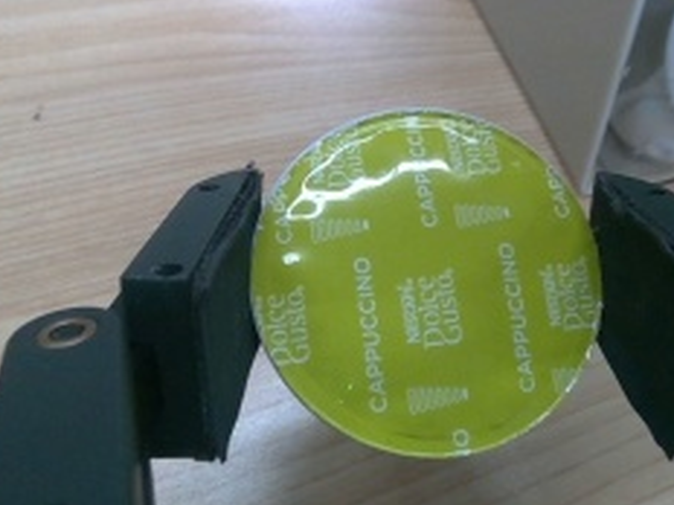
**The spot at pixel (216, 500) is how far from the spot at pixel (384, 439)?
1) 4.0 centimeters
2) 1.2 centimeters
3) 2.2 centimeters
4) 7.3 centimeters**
4)

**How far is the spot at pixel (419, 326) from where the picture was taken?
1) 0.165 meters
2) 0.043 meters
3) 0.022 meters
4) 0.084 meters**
4)

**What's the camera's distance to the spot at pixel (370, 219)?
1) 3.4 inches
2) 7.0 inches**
1)

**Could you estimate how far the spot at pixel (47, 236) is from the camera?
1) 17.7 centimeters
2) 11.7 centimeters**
1)

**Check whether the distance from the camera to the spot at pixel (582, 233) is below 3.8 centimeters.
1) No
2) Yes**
1)

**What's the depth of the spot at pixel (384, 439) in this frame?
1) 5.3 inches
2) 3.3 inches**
2)

